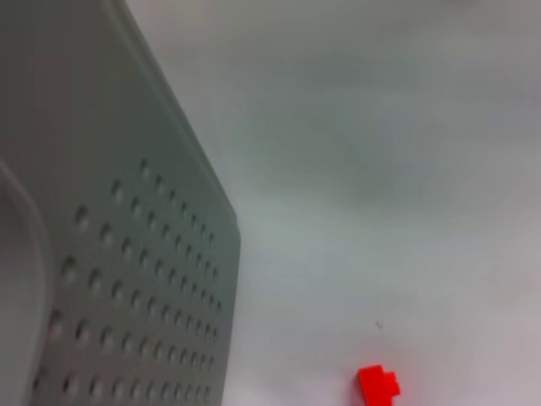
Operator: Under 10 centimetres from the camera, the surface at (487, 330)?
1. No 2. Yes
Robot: 1.
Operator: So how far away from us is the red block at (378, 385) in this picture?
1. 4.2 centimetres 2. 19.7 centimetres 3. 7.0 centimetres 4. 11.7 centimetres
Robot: 2.
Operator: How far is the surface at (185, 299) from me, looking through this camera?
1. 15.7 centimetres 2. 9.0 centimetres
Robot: 1.
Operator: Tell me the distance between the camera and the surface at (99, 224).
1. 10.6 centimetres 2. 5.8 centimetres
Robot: 1.
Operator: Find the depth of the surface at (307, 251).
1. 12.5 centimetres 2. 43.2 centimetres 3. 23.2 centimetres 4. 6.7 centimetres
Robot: 3.
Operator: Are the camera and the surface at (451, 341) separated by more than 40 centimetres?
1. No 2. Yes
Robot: 1.
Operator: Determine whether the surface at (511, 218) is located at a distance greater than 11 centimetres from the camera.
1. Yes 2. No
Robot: 1.
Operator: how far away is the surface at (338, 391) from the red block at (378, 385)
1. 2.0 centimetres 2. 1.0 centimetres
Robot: 1.
